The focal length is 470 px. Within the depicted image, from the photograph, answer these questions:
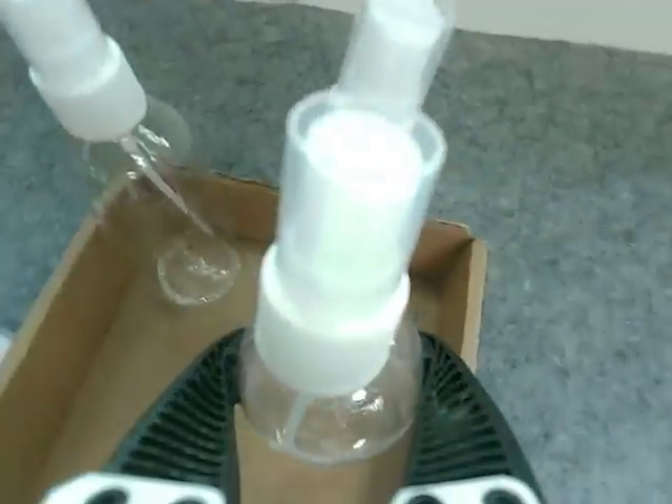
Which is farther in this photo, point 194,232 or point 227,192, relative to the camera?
point 227,192

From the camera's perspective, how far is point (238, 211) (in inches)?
8.17

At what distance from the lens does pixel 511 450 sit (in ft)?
0.28

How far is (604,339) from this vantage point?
8.15 inches

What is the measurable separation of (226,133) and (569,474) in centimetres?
22.6

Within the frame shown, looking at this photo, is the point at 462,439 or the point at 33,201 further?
the point at 33,201

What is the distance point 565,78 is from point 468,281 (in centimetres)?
17.4

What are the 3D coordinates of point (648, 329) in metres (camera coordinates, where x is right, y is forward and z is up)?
(0.133, 0.210, -0.034)

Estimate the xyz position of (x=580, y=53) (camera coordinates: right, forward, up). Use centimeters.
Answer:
(14.1, 28.8, 12.1)

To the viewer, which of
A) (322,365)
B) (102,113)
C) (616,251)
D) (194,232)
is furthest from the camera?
(616,251)

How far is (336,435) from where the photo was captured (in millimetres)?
101

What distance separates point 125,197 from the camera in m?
0.14

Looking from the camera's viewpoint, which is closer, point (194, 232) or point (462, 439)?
point (462, 439)

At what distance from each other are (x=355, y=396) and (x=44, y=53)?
101 millimetres

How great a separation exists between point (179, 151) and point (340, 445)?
95 millimetres

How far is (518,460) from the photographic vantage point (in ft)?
0.27

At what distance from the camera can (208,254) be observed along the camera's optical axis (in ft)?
0.62

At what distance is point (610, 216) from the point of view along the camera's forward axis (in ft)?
0.78

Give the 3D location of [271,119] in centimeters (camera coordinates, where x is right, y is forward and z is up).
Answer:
(-4.2, 26.3, 7.4)

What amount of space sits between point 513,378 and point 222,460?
0.15 metres

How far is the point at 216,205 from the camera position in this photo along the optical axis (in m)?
0.18

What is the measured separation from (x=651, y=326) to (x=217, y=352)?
7.61 inches

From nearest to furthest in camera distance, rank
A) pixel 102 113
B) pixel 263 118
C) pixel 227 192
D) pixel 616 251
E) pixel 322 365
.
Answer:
pixel 322 365 < pixel 102 113 < pixel 227 192 < pixel 616 251 < pixel 263 118
